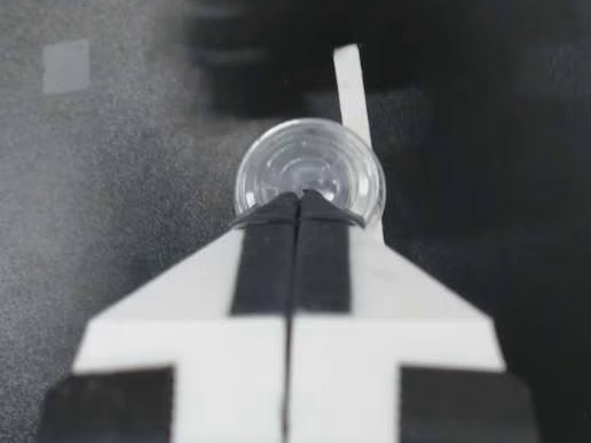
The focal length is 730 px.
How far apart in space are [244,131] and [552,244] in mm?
117

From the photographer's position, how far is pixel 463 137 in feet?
0.86

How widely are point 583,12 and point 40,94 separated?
8.30 inches

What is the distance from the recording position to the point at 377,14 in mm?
279

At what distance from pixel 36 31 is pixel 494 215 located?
0.20 metres

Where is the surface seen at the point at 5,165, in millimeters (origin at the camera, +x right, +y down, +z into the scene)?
(-113, -22, 284)

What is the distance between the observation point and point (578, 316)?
0.24 metres

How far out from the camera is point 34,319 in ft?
0.86

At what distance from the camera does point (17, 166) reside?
28.3 cm

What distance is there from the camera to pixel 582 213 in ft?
0.81

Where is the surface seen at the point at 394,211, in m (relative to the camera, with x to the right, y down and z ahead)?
(0.035, -0.004, 0.257)

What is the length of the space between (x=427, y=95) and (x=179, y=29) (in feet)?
0.33

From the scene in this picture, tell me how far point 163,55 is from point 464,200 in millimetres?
130

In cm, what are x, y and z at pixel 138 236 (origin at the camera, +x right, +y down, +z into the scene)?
(-5.8, 0.5, 26.7)

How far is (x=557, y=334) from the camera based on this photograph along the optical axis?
0.779 feet

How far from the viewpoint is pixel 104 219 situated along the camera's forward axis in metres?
0.27

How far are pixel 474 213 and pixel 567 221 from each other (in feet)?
0.10

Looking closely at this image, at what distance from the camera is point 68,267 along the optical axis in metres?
0.27
